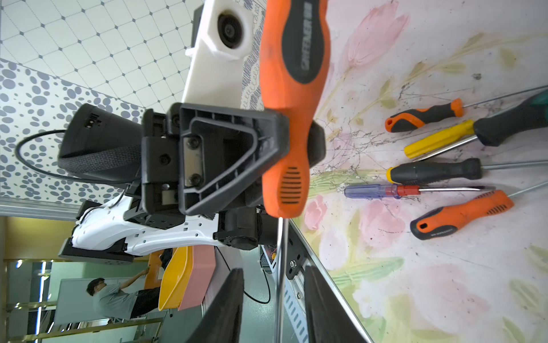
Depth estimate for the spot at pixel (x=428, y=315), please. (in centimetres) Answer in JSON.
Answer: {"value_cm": 21}
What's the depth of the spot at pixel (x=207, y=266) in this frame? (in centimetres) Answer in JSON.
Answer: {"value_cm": 69}
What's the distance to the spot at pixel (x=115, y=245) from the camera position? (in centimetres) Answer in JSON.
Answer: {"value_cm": 36}
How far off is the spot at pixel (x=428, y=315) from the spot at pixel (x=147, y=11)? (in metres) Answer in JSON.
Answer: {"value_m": 0.70}
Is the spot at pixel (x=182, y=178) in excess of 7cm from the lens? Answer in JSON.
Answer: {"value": true}
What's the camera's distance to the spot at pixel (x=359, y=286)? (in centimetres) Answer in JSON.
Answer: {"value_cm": 28}
